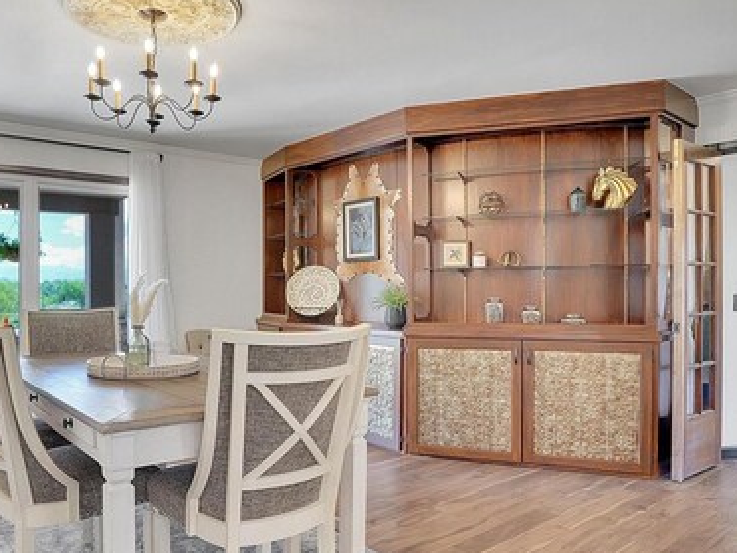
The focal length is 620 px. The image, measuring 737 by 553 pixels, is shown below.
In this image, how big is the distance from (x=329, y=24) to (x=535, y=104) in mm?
1736

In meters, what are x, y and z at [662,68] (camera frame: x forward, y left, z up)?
(3.84, -1.63, 1.16)

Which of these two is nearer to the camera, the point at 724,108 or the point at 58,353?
the point at 58,353

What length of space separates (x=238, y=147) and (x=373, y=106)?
1.61 metres

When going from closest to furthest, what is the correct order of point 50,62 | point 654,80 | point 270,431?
1. point 270,431
2. point 50,62
3. point 654,80

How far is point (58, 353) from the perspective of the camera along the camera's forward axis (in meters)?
3.36

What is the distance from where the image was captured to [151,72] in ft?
7.97

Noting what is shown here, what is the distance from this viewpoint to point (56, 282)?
4829 millimetres

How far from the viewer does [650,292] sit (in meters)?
4.09

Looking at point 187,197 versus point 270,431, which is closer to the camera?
point 270,431

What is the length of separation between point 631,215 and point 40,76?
373 centimetres

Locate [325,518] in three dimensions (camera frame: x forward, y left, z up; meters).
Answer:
(1.98, 0.14, -0.79)

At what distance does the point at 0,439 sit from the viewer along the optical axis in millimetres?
1833

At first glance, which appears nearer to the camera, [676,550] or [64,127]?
[676,550]

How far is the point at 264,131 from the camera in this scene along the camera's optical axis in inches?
197

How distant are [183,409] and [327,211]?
3827 mm

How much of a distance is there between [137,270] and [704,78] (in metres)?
4.19

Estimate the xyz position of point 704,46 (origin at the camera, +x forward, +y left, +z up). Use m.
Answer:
(3.53, -1.69, 1.17)

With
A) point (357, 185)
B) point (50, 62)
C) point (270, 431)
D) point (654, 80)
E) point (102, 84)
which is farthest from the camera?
point (357, 185)

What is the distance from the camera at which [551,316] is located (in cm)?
446

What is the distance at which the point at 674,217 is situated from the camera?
13.0 feet

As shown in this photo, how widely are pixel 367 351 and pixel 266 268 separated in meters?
4.18

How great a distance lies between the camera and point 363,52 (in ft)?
11.1
